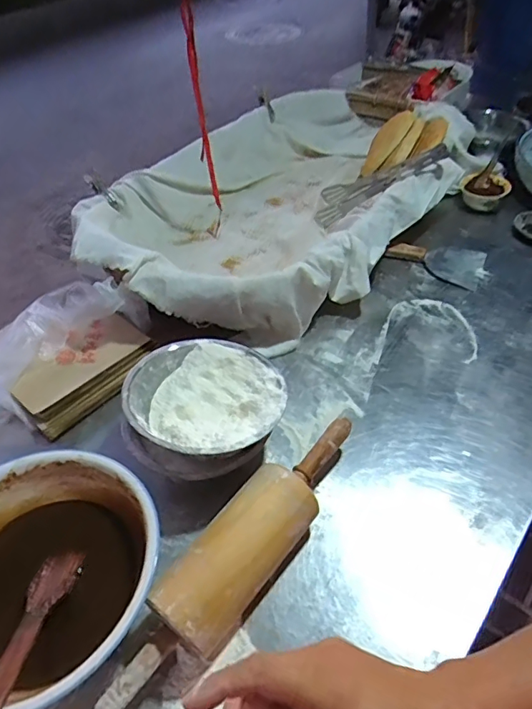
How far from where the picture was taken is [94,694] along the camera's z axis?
0.500m

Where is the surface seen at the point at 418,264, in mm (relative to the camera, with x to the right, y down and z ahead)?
(267, -157, 898)

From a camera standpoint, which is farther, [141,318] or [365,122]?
[365,122]

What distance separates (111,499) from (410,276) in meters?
0.604

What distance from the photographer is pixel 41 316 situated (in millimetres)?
749

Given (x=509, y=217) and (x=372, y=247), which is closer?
(x=372, y=247)

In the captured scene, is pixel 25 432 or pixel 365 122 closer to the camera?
pixel 25 432

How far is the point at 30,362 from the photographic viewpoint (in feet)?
2.394

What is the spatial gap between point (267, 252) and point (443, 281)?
31.3 cm

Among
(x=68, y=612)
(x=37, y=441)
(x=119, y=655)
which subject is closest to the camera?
(x=119, y=655)

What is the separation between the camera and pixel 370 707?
270 mm

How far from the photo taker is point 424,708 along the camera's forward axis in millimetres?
283

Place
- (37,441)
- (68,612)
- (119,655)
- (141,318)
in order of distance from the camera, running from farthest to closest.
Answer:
(141,318), (37,441), (68,612), (119,655)

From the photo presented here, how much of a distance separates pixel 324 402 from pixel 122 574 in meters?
0.335

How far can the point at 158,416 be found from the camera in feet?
2.048

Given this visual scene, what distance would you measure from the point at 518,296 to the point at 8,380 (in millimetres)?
792

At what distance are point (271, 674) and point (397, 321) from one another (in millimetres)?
620

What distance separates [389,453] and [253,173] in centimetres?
70.2

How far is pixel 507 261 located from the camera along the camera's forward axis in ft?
3.039

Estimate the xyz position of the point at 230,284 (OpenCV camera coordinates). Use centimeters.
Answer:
(-5.0, -9.9, 72.3)

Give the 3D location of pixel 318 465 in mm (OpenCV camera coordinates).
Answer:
(61, 129, 594)

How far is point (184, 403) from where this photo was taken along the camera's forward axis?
632 millimetres

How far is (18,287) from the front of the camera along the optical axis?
8.023 feet
